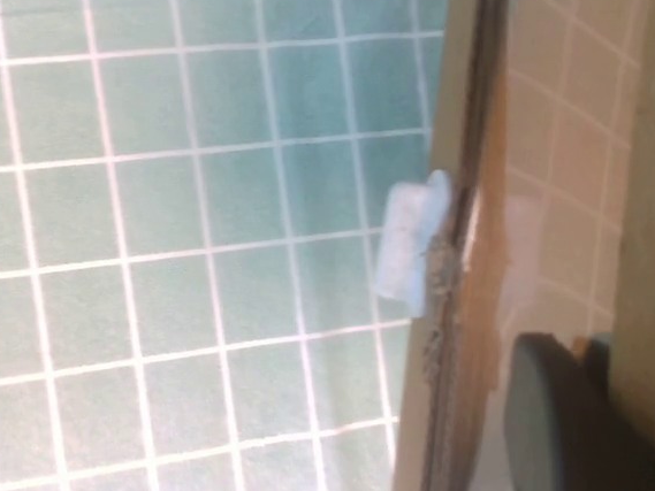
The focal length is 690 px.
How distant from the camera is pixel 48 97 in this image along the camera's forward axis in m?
0.324

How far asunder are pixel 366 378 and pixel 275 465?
0.062 metres

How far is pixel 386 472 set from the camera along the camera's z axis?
1.163 ft

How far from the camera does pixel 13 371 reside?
12.57 inches

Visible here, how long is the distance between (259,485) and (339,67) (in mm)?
212

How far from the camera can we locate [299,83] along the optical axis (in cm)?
34.7

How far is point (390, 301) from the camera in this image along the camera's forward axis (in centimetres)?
35.5

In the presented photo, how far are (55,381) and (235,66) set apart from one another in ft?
0.568

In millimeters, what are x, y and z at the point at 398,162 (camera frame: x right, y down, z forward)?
(37, -43, 358)

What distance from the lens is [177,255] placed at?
13.18 inches

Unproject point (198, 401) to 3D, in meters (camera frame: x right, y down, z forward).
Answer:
(-0.063, 0.076, 0.337)

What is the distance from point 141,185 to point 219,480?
0.486 feet

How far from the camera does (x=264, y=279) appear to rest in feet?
1.128

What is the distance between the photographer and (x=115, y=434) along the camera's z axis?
0.329 metres

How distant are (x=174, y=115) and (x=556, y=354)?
0.879 feet

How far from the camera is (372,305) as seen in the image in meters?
0.354

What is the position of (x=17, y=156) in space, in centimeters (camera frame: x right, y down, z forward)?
(-14.4, -4.1, 32.1)

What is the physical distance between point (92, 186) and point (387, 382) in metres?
0.174
